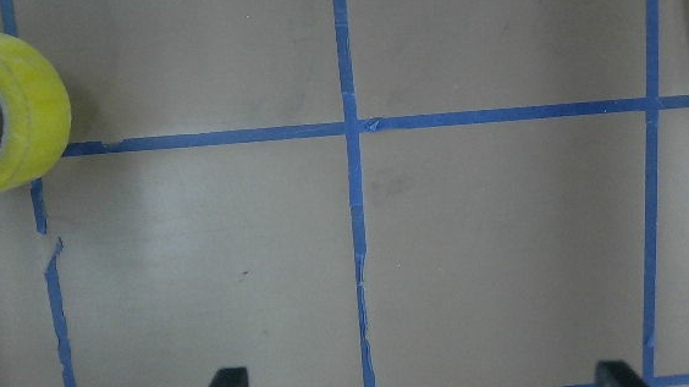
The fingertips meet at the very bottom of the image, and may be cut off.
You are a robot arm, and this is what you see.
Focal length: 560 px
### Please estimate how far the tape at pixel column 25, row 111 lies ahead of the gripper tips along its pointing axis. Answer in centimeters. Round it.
Looks like 22 centimeters.

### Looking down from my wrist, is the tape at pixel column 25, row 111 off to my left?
Yes.

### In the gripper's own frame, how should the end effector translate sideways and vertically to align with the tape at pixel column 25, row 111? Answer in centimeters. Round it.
You'd move 24 centimeters left and 8 centimeters up.

